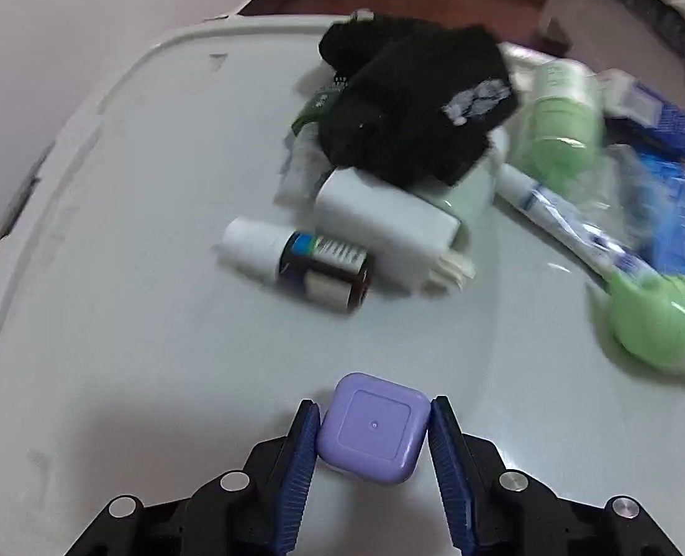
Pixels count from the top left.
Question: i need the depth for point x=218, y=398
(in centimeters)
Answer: Approximately 13.5 centimeters.

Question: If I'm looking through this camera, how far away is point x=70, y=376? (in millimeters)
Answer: That's 136 millimeters.

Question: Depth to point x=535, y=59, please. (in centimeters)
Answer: Its depth is about 24.8 centimeters.

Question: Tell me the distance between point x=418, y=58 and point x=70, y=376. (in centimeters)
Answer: Looks like 19.5 centimeters.

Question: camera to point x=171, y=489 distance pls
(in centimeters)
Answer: Its depth is about 11.7 centimeters.

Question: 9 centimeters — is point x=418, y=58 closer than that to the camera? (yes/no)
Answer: No

